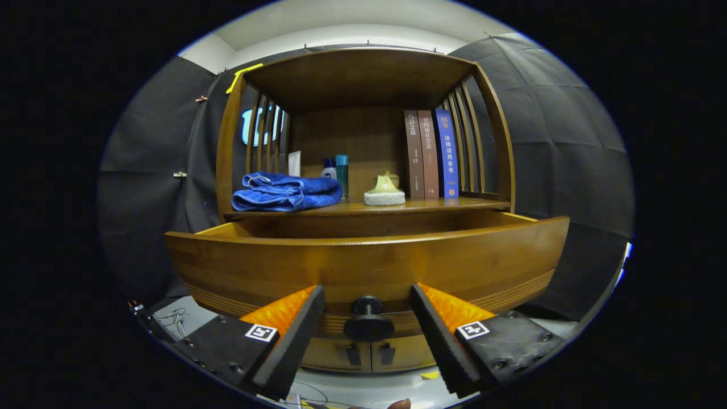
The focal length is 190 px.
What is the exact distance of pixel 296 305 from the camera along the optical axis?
10.4cm

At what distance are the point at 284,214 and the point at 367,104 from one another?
0.53m

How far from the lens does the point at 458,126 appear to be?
1.387 ft

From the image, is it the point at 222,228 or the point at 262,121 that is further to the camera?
the point at 262,121

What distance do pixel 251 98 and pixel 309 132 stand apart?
2.607ft

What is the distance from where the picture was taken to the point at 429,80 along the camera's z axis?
35.7 centimetres

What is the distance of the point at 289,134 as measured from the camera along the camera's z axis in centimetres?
57.2

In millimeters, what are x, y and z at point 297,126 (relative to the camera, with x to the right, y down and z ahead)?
(-253, -353, 574)

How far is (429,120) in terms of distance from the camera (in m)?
0.42

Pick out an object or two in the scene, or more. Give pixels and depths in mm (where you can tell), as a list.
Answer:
- drawer (363,267)
- knob (368,321)
- towel (284,192): 285 mm

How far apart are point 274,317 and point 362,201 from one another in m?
0.34

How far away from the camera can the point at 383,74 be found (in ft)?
1.14

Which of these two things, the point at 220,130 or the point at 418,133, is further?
the point at 418,133

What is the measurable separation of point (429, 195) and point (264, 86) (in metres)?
0.56

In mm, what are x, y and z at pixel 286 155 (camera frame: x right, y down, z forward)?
(-269, -217, 554)

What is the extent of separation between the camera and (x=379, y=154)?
23.23 inches

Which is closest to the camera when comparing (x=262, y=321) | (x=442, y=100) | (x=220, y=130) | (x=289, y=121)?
(x=262, y=321)

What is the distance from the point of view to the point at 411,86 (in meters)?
0.41
